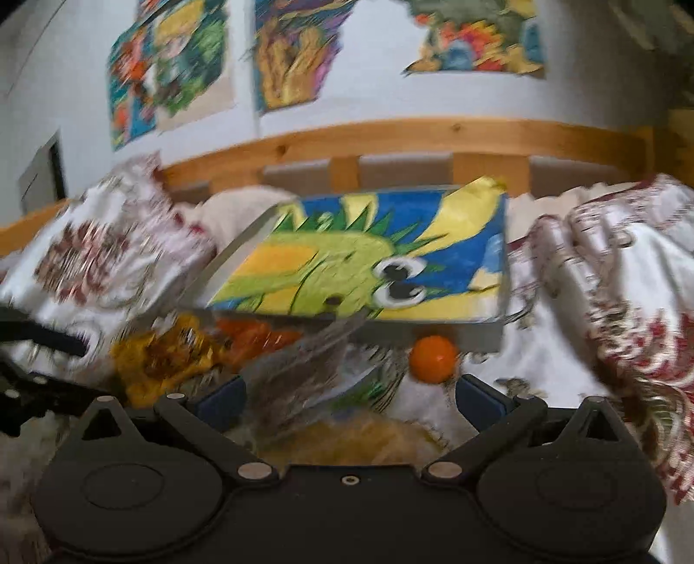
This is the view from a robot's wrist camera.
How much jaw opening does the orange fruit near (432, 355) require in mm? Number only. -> 33
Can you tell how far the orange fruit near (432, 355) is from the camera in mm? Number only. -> 214
